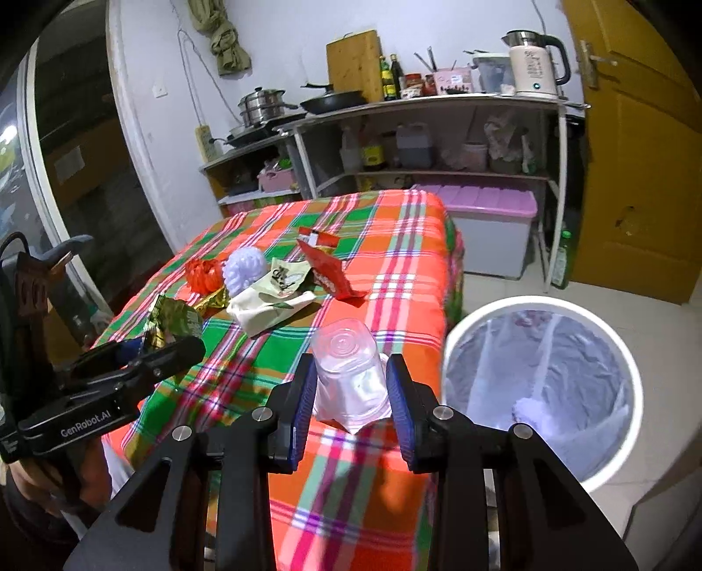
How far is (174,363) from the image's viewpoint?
0.13 metres

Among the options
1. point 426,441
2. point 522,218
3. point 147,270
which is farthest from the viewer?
point 147,270

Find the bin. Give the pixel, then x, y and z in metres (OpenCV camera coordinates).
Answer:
(544, 308), at (0.243, 0.016, 0.273)

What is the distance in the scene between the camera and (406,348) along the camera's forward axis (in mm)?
219

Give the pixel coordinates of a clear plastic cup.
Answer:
(349, 373)

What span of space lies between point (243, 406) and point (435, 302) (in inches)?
8.06

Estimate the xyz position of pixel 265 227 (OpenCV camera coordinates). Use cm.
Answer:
(-17.1, -13.9, 52.4)

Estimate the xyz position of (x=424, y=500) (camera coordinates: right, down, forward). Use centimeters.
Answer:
(4.9, 13.2, 13.2)

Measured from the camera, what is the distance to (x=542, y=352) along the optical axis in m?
0.30

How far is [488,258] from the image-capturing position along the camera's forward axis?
3.177ft

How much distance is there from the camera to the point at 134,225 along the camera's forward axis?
2.08m

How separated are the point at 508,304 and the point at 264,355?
28.1 centimetres

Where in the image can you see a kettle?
(532, 65)

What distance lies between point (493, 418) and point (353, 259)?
0.32 meters

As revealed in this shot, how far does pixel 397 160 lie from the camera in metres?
1.17

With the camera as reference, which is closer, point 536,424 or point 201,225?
point 536,424

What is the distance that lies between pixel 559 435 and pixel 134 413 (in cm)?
46.4

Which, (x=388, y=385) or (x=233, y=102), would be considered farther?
(x=233, y=102)

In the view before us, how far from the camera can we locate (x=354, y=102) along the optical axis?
37.99 inches

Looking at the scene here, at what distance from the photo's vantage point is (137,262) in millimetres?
2186

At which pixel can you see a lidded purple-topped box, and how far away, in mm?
(495, 223), 850 mm
